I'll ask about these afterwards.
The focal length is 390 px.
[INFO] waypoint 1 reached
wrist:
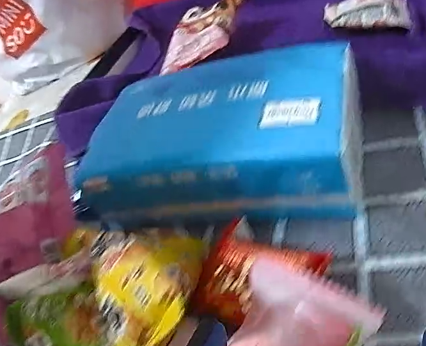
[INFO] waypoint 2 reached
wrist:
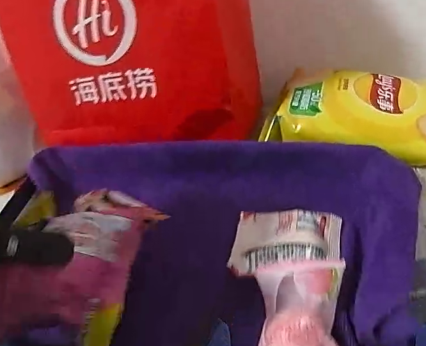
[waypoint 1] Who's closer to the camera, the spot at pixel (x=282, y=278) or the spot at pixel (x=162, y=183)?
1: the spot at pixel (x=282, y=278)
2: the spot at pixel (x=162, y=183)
1
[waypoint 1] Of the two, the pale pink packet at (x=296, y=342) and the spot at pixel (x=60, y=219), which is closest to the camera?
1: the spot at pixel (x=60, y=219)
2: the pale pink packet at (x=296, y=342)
2
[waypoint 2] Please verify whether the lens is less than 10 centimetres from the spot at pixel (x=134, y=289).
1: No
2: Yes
1
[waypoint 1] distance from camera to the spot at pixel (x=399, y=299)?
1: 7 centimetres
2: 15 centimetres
2
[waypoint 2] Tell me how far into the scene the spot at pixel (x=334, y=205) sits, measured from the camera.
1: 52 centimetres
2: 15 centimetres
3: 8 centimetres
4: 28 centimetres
4
